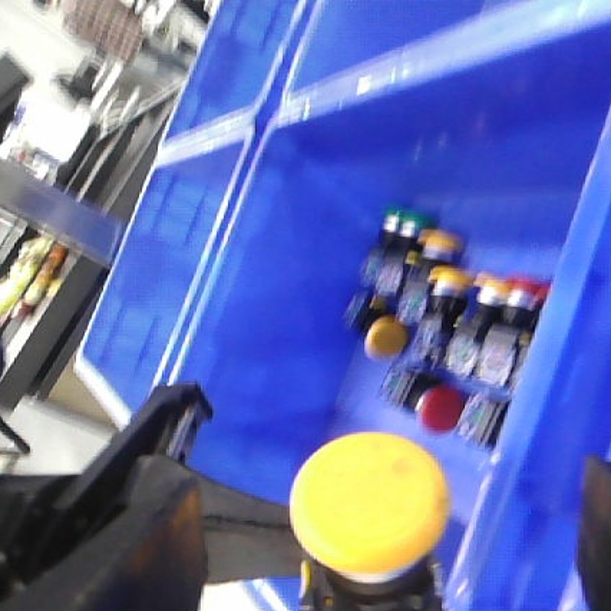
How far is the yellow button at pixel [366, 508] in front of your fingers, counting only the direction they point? 39 millimeters.
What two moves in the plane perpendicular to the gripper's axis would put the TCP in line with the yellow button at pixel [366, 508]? 5 millimeters left and 25 millimeters down.
